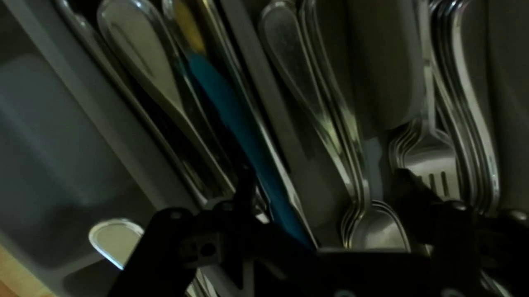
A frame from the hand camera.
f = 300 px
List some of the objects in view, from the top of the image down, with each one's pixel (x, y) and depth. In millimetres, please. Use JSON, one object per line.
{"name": "blue handled utensil", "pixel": [232, 112], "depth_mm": 140}
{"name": "silver fork", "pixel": [432, 158], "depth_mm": 168}
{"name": "silver spoon", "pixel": [380, 228], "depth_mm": 189}

